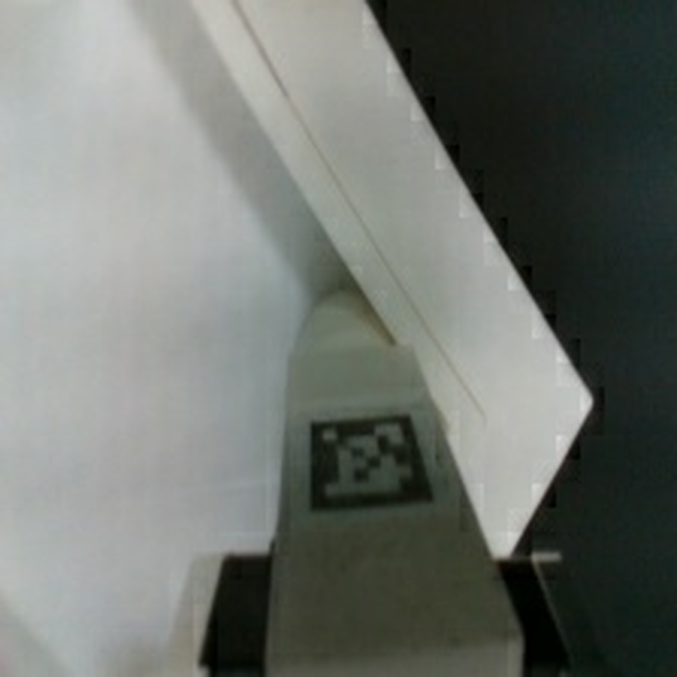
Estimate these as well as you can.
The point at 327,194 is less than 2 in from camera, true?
nope
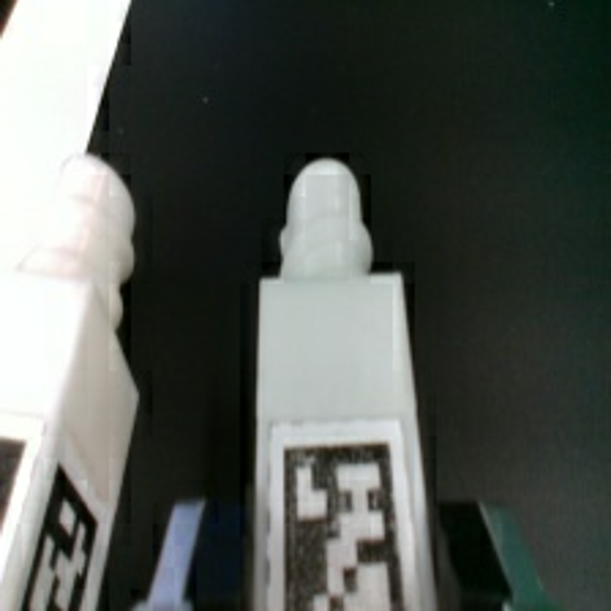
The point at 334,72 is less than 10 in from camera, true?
yep
